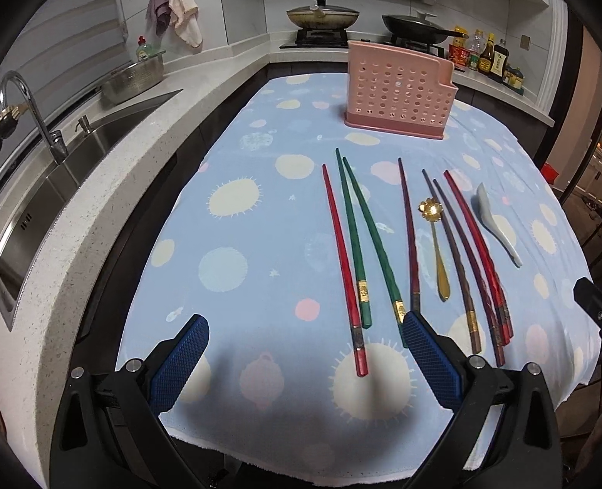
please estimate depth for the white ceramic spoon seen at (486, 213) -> around 22 cm
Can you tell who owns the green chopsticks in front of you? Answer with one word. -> Unknown
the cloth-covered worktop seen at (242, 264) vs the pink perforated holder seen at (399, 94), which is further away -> the pink perforated holder
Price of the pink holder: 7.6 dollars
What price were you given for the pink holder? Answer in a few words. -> 7.6 dollars
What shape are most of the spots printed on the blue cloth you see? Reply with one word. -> Round
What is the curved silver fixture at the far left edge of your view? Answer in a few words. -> A kitchen faucet
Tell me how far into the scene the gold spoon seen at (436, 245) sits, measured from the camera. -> around 21 cm
